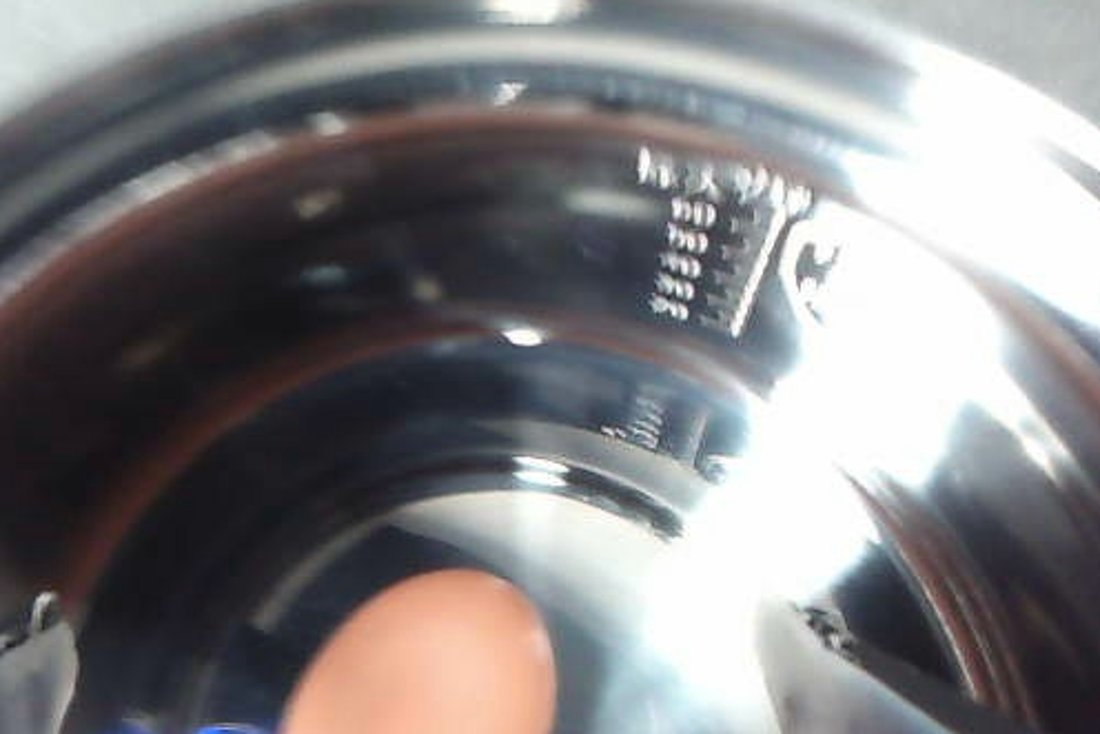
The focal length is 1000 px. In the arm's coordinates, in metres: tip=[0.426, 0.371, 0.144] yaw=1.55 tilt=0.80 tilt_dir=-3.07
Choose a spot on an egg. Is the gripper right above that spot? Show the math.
Egg: at (418, 730)
Going straight down, the gripper lands at: (438, 670)
Offset right in the picture ≈ -0.003 m
Offset up in the picture ≈ -0.009 m
Picture right, in the arm's axes = (cos(yaw), sin(yaw)) = (cos(1.55), sin(1.55)) = (0.021, 1.000)
Picture up, in the arm's axes = (-sin(yaw), cos(yaw)) = (-1.000, 0.021)
Move = offset right * picture right + offset up * picture up = -0.003 * (0.021, 1.000) + (-0.009) * (-1.000, 0.021) = (0.009, -0.003) m
New position = tip + move = (0.426, 0.371) + (0.009, -0.003) = (0.435, 0.368) m
Length of the move = sqrt(0.009^2 + (-0.003)^2) = 0.009 m
Lined up (within 0.02 m)? 0.009 < 0.02, so yes
